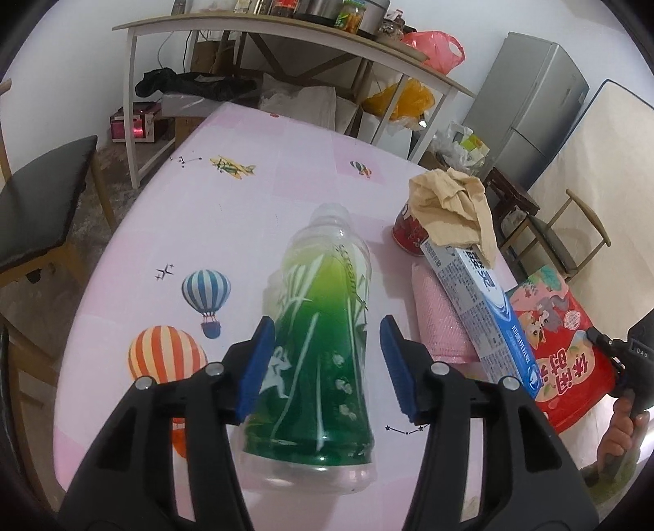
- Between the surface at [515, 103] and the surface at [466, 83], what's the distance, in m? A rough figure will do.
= 0.53
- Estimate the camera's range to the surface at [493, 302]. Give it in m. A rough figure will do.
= 0.19
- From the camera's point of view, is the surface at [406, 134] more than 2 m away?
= no
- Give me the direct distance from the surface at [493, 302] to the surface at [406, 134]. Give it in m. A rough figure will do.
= 1.60
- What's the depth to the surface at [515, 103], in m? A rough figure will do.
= 1.16
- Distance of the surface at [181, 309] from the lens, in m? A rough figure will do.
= 0.17
